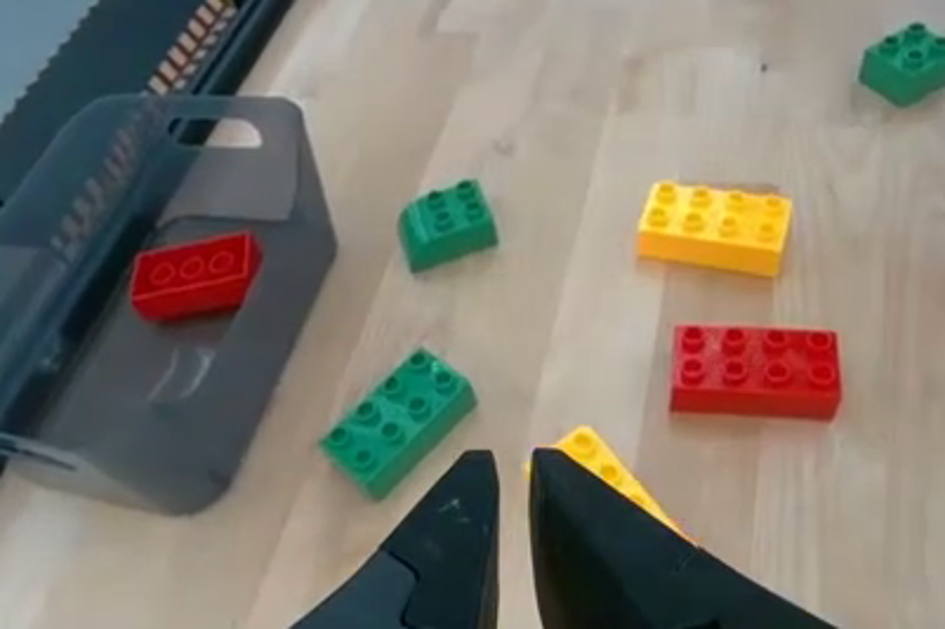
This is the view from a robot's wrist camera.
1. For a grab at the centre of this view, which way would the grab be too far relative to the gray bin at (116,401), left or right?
right
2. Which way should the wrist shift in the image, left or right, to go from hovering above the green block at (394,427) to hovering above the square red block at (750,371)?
right
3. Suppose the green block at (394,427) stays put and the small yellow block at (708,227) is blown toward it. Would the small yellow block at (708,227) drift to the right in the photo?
no
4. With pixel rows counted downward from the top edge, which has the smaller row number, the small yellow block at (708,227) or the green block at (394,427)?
the small yellow block
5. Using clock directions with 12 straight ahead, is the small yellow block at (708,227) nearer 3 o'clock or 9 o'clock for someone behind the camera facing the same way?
3 o'clock
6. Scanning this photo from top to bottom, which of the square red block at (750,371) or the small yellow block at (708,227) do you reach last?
the square red block
